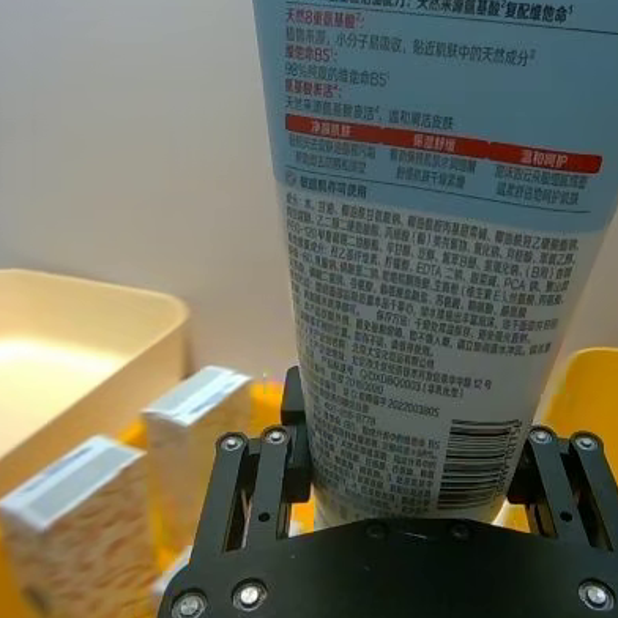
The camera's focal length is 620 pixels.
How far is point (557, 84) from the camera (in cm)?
8.6
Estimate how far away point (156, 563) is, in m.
0.340
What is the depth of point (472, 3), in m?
0.083
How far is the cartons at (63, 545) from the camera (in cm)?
29.5
